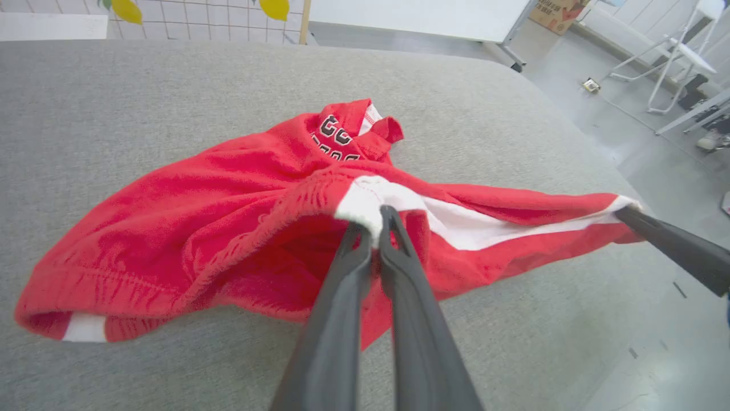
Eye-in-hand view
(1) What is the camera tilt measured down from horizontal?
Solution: 53°
